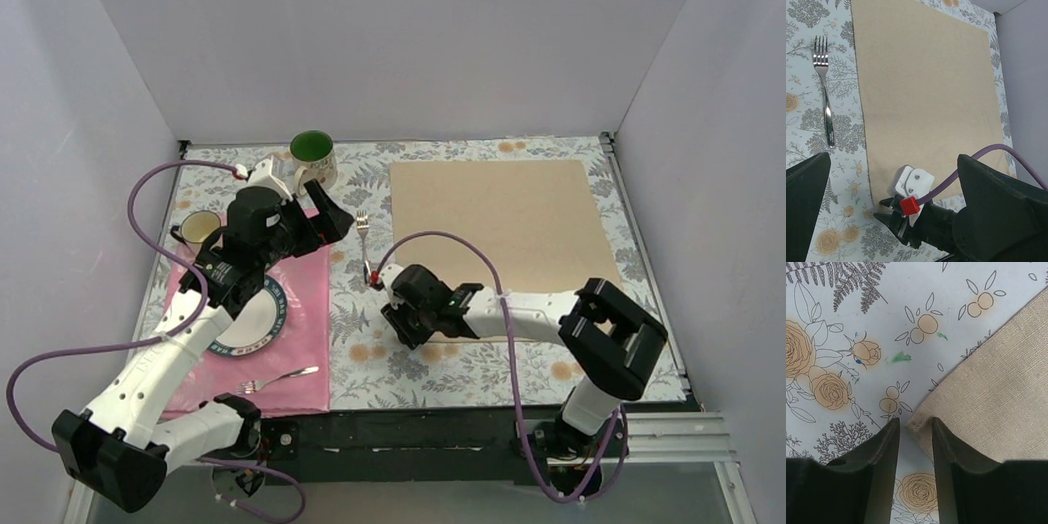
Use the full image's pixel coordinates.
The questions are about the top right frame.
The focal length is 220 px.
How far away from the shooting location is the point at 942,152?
550 mm

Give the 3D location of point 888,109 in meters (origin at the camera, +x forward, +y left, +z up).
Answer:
(0.462, 0.060, 0.046)

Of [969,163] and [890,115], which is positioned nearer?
[969,163]

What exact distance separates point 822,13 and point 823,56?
8.4 centimetres

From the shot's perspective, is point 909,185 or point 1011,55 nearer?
point 909,185

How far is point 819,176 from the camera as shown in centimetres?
12.4

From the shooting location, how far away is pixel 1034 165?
30.06 inches

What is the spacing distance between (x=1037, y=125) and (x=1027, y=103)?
0.083m

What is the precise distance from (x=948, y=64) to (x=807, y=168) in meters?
0.553

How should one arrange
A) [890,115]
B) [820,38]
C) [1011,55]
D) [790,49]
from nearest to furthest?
[790,49] → [820,38] → [890,115] → [1011,55]

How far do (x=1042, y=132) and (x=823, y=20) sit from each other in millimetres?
707

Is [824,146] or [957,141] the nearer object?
[824,146]

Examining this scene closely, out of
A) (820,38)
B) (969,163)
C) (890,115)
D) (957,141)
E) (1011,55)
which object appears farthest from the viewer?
(1011,55)

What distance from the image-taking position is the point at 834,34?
40.3cm

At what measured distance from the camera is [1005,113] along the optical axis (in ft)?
2.525

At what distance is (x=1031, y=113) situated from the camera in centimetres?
76.8

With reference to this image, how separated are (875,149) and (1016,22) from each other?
706 millimetres

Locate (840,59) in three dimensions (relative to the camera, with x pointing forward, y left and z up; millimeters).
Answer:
(405, 145, 135)

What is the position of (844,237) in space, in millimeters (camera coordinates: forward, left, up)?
(368, 124, -185)

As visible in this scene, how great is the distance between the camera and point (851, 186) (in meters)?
0.388

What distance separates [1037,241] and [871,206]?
1.232ft

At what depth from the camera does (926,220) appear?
1.041 feet

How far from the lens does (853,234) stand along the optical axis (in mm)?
379
